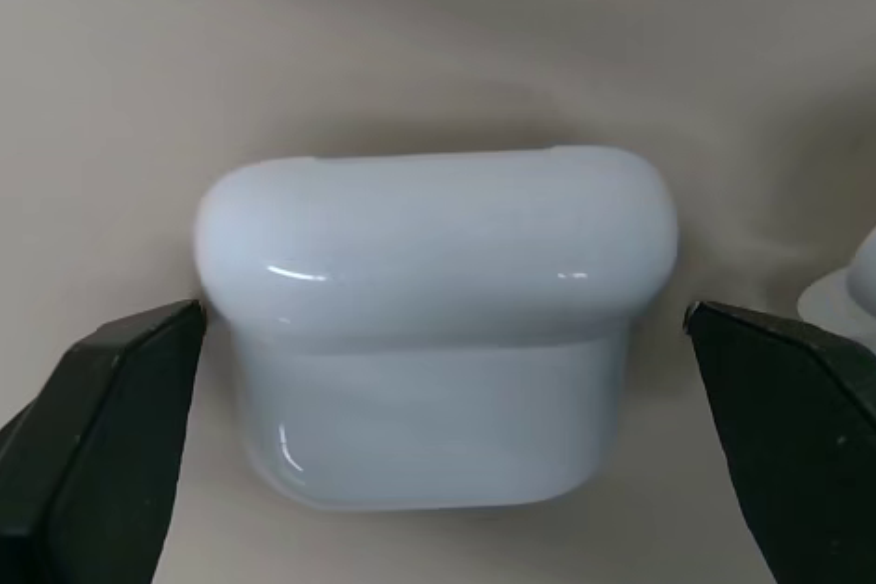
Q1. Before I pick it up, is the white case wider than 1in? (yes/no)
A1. yes

